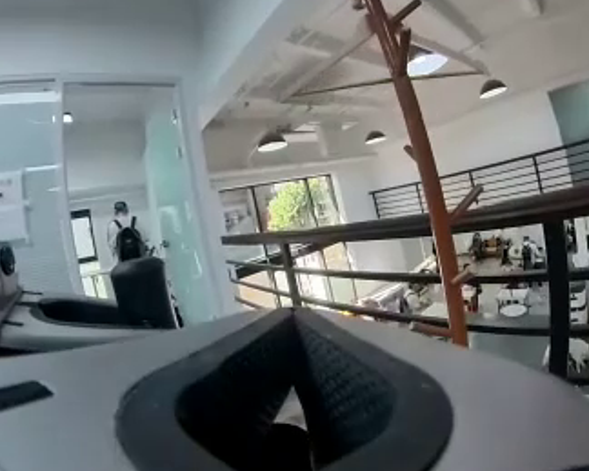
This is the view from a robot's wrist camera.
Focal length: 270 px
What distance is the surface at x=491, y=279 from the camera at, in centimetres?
About 82.2 centimetres.
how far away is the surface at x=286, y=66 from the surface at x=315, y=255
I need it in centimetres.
That's roughly 465.9 centimetres.
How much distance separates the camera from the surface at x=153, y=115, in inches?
The depth is 99.0 inches.
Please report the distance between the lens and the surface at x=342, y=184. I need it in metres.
Close to 7.131 metres.
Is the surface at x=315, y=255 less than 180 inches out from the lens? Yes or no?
No
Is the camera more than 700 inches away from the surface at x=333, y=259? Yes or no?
No
